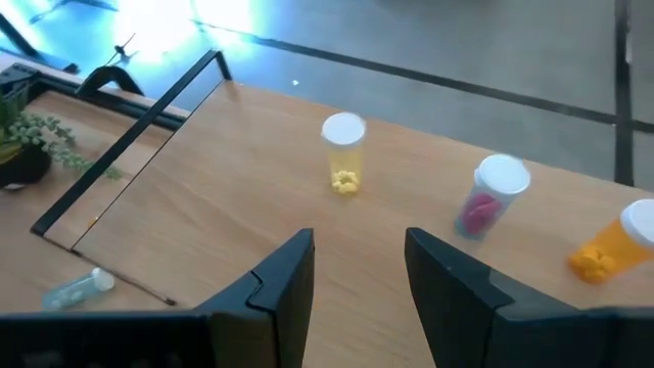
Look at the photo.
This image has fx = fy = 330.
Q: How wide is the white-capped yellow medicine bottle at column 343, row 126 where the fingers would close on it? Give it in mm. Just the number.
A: 22
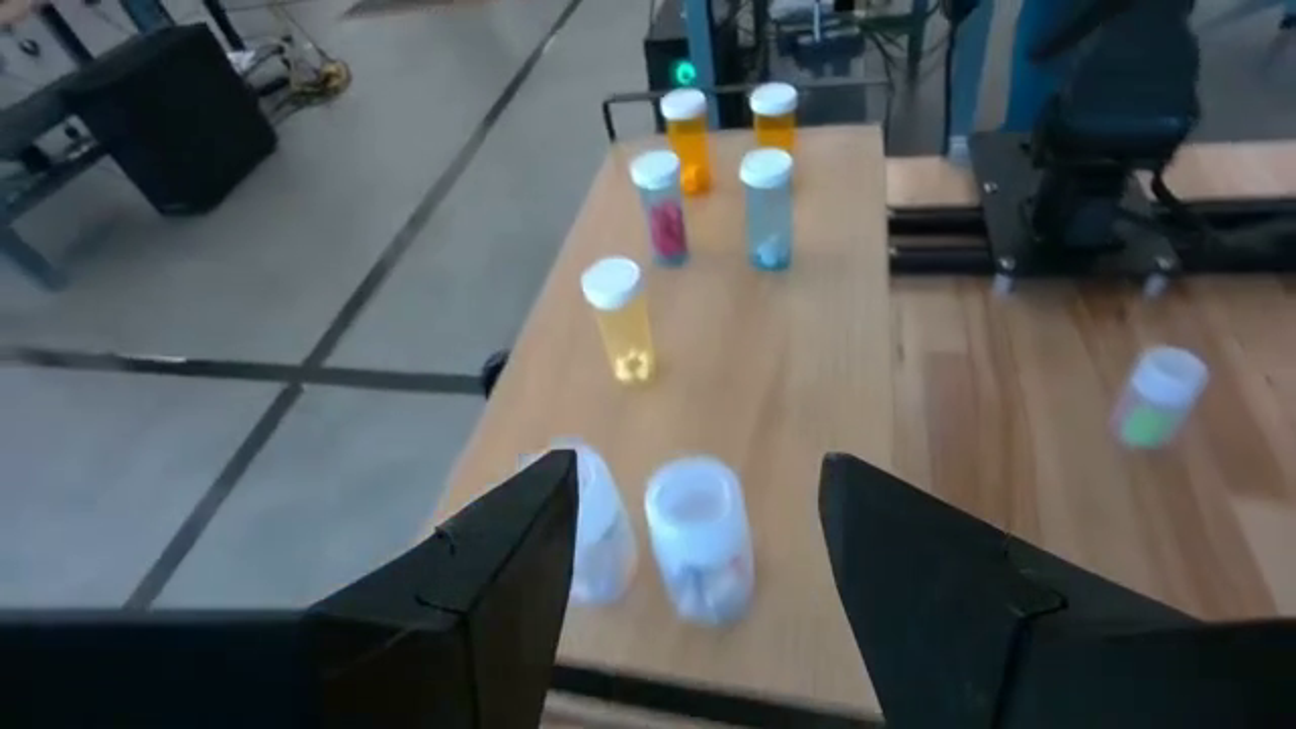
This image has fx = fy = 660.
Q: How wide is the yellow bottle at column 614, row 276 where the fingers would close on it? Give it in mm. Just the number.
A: 22
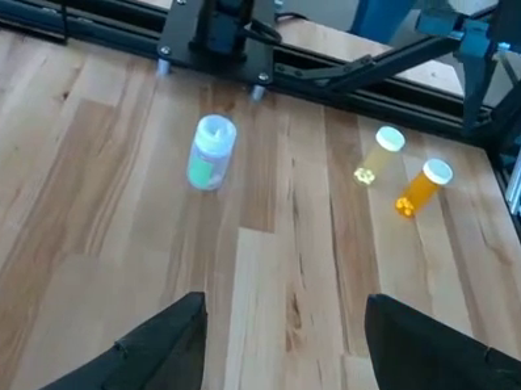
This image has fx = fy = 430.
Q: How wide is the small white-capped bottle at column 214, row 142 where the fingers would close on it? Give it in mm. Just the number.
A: 31
